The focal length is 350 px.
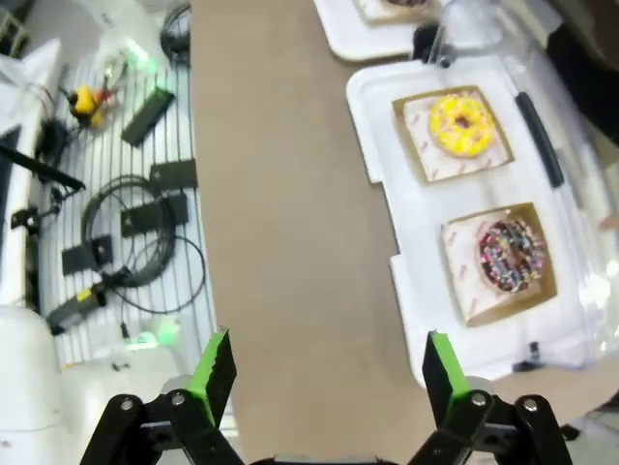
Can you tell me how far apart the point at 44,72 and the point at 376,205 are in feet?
3.363

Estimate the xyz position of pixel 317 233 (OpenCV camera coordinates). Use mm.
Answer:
(10, -9, 460)

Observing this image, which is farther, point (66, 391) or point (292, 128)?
point (292, 128)

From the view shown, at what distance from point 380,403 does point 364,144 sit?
0.338 metres

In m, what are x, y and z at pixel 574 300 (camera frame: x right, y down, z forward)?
(0.376, 0.086, 0.393)

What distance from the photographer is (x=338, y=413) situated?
1.351ft

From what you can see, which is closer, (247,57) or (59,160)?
(247,57)

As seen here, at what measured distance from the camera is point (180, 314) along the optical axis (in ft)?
1.996

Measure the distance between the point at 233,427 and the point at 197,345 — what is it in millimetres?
166

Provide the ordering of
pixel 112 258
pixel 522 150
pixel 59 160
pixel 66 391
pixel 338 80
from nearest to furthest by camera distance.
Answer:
pixel 66 391
pixel 522 150
pixel 338 80
pixel 112 258
pixel 59 160

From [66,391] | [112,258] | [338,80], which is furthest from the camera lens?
[112,258]

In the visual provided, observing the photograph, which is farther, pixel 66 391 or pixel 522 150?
pixel 522 150

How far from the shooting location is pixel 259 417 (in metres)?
0.421

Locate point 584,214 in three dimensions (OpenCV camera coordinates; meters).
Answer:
(0.410, -0.039, 0.407)

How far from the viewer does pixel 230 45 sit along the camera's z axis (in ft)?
1.807

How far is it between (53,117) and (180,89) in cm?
37.3

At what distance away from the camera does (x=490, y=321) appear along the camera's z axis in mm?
392

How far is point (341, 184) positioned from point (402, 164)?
0.088 metres

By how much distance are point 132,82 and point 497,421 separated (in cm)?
93.0

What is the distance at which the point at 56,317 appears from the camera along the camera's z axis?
595 millimetres

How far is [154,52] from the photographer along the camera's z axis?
723 mm

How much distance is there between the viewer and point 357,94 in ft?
1.536

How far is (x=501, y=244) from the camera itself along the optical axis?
0.387m
